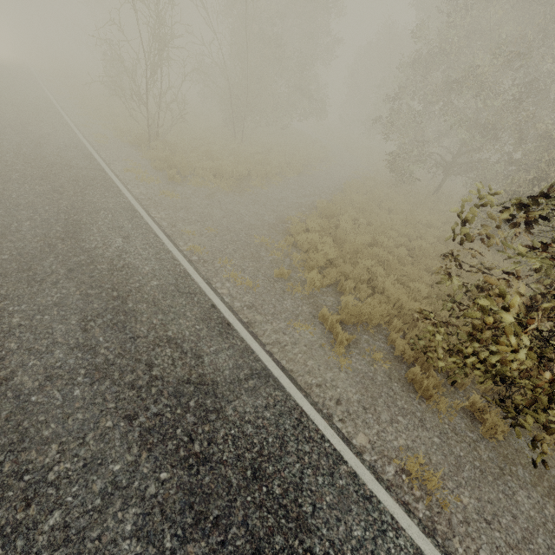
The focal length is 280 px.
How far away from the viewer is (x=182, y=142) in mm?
14797

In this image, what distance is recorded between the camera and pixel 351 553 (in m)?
3.05

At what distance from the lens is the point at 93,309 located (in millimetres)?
4898

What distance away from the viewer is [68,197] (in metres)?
7.89

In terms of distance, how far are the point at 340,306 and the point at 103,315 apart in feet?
15.7

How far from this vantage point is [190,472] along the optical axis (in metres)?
3.30

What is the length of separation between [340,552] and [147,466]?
2.36 m

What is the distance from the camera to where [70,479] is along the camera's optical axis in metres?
3.00

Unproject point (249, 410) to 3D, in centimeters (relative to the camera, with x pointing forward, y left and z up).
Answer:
(409, 42, -196)

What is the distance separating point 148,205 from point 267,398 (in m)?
7.42

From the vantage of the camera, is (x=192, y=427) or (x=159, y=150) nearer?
(x=192, y=427)

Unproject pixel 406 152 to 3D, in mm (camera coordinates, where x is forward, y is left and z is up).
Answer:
(16297, -7563, 7359)

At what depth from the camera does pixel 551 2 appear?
35.8 ft

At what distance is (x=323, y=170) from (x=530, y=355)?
61.4 ft

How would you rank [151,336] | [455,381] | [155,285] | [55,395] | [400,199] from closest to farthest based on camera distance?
[55,395] → [455,381] → [151,336] → [155,285] → [400,199]

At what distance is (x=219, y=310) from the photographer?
5.68 m

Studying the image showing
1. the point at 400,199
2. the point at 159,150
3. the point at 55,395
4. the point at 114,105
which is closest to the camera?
the point at 55,395

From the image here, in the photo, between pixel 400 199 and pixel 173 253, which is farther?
pixel 400 199

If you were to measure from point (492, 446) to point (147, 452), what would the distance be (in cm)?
547

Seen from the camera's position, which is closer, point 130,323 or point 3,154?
point 130,323

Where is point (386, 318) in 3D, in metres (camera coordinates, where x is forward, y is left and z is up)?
(6.35, -2.49, -0.94)

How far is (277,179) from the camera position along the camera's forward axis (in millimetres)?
14961
